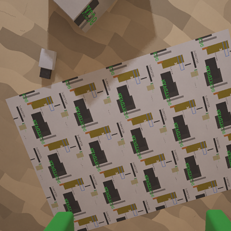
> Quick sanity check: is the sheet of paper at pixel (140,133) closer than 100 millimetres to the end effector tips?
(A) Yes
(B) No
B
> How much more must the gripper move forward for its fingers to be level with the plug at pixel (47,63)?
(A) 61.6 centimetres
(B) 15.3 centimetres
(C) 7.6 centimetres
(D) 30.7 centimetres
B
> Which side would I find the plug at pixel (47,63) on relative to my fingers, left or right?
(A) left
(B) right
A
